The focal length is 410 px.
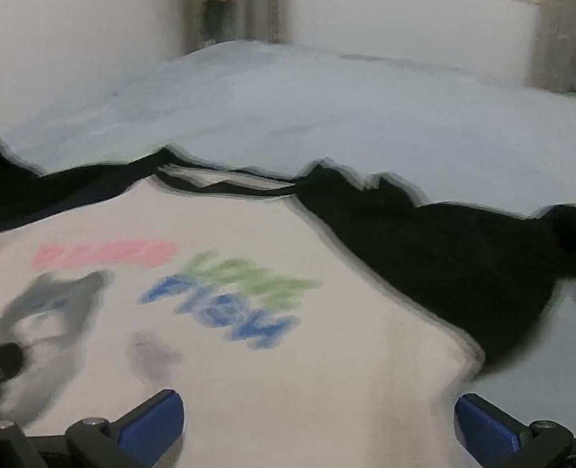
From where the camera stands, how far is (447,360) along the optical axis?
0.577ft

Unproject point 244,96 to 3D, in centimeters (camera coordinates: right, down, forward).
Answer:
(-7.7, -24.0, 69.0)

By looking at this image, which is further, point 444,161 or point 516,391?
point 444,161

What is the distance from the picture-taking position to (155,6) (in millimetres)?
1943

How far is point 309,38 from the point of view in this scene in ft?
7.592

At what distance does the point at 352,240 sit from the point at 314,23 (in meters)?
2.379

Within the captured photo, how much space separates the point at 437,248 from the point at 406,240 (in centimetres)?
2.3

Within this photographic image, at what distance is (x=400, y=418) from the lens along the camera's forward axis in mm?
152

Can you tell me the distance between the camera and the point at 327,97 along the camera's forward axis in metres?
0.687

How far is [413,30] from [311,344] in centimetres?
243.2

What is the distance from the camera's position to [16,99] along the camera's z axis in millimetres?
1216

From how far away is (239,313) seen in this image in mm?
211

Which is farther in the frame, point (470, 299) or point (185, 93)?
point (185, 93)

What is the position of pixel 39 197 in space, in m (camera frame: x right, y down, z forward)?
(-0.217, -0.040, 0.314)

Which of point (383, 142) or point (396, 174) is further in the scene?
point (383, 142)

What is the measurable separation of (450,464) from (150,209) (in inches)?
10.48

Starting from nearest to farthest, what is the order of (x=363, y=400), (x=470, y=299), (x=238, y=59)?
(x=363, y=400), (x=470, y=299), (x=238, y=59)

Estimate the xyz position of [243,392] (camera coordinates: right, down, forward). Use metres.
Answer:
(-0.020, 0.067, 0.168)

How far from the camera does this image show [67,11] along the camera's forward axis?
1.342 metres

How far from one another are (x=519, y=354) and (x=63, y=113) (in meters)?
0.747

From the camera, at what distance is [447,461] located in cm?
13.0

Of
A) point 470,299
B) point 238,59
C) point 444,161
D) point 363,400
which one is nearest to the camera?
point 363,400

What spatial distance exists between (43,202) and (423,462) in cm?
34.0
